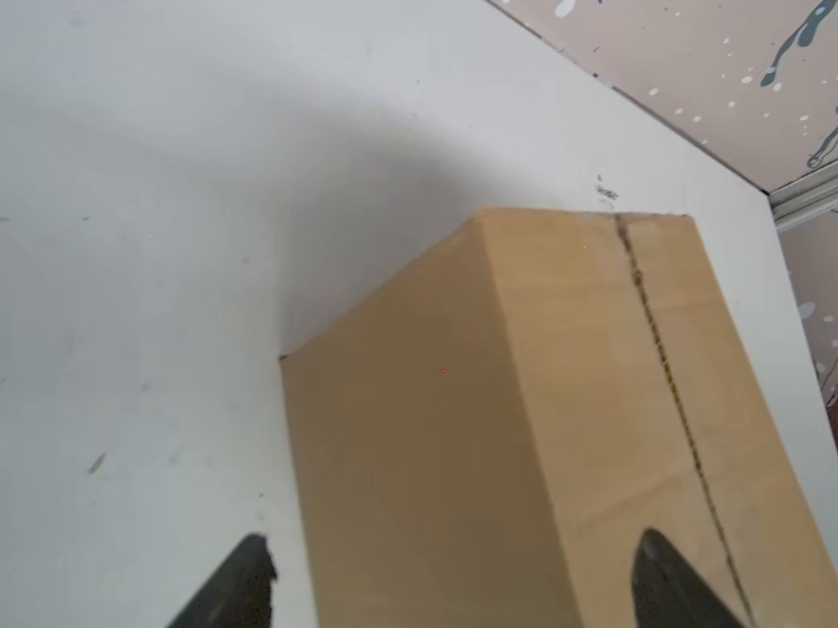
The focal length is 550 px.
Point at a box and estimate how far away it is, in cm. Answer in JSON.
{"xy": [526, 407], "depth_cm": 14.5}
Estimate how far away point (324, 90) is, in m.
0.36
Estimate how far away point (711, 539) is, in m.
0.17
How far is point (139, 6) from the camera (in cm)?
30.8
